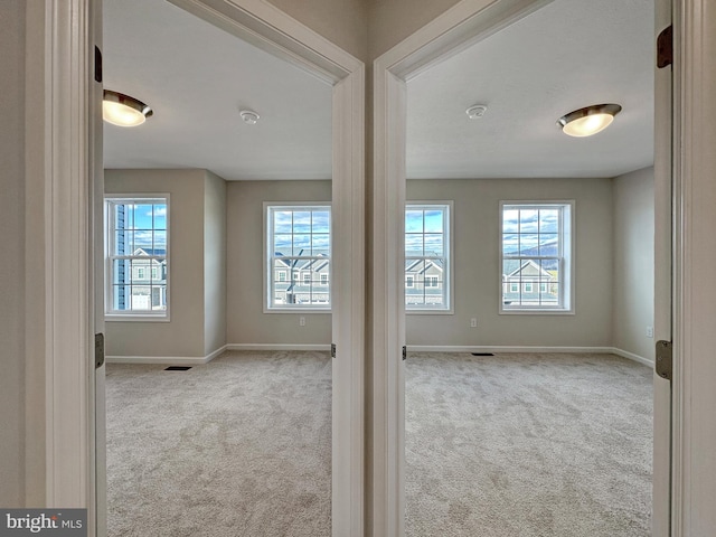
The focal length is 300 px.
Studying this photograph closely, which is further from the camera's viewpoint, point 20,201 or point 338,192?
point 338,192

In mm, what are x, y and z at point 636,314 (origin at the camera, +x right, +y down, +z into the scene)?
(3834, 640, 4137)

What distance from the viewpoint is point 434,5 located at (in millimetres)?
1100

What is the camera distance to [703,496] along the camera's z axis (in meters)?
0.62

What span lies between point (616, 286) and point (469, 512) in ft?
14.6

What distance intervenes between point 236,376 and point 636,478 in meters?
3.59

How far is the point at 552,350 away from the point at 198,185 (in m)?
5.62

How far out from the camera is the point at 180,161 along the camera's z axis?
3770 millimetres

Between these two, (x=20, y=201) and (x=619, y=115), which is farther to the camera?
(x=619, y=115)

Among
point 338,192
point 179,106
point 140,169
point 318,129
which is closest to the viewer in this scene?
point 338,192

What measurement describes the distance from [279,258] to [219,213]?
1088 millimetres

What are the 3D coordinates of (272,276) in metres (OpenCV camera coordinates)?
(-1.35, 0.13, 4.73)

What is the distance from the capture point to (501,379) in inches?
137

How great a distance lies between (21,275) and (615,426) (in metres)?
3.58

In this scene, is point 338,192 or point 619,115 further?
point 619,115

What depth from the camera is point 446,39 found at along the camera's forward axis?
3.52 feet

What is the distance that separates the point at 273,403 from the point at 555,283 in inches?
173

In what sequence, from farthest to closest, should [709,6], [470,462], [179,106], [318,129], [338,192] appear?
[318,129] → [179,106] → [470,462] → [338,192] → [709,6]

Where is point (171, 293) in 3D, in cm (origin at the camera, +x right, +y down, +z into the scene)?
(-253, 34, 407)

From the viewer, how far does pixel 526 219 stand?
15.2 feet

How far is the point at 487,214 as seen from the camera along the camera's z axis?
4.56 metres

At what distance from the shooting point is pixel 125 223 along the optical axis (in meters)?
4.24

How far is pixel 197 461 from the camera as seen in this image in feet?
6.50
